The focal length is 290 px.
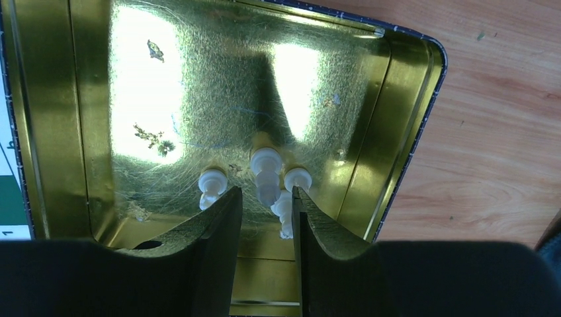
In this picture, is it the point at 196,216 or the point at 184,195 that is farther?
the point at 184,195

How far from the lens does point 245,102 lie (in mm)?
165

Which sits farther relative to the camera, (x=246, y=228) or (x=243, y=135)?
(x=246, y=228)

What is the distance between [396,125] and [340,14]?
2.73 inches

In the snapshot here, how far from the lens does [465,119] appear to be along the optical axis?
19.0 centimetres

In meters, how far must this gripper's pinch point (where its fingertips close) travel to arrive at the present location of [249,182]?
0.04

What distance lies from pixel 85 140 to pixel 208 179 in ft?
0.24

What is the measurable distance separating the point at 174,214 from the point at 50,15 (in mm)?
126

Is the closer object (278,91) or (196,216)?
(196,216)

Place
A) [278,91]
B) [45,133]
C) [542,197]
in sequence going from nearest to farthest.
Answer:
1. [45,133]
2. [278,91]
3. [542,197]

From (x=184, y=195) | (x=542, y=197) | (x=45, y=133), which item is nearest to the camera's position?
(x=45, y=133)

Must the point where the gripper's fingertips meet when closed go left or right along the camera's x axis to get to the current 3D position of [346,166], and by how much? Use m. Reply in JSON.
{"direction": "right", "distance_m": 0.052}

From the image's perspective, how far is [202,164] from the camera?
7.05 inches

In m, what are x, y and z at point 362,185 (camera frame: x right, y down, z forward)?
(0.054, 0.018, 0.181)

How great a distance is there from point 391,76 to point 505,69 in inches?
3.16

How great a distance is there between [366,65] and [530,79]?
115 millimetres

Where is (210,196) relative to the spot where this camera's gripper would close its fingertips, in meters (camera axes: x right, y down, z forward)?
(-0.032, 0.003, 0.012)

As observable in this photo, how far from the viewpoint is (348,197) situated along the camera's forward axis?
0.20 meters

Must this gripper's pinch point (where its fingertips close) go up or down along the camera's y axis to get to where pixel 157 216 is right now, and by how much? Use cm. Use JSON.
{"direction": "down", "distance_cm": 2.1}

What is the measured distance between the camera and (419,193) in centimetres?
21.3

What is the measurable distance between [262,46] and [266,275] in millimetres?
155

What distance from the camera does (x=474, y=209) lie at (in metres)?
0.23

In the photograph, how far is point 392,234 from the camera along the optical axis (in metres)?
0.23

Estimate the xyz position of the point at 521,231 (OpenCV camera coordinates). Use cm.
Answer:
(20.9, 6.4, 24.2)

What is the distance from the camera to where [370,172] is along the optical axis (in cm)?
17.3

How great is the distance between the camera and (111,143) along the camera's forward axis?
16.7 centimetres

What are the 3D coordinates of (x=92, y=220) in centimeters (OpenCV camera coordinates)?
(-12.3, 4.2, 18.6)
